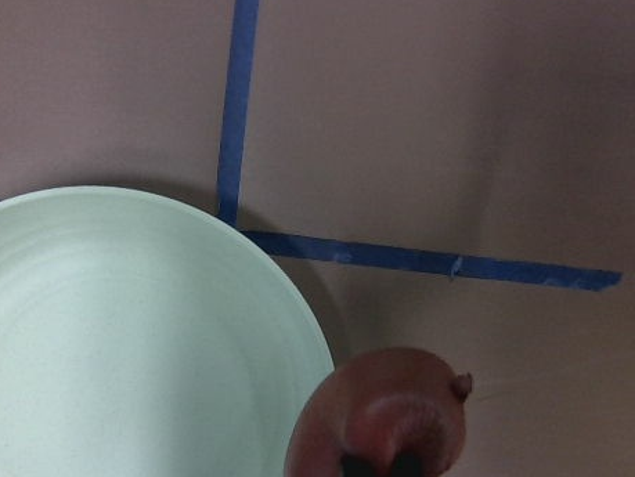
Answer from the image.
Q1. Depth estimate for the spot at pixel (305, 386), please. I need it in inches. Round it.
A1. 11 inches.

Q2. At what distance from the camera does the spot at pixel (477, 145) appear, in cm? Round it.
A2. 29 centimeters, roughly.

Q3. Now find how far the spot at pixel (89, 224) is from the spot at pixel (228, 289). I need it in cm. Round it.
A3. ~6 centimeters

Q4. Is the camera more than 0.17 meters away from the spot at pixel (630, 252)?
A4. Yes.

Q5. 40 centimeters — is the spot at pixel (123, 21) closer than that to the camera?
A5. Yes.

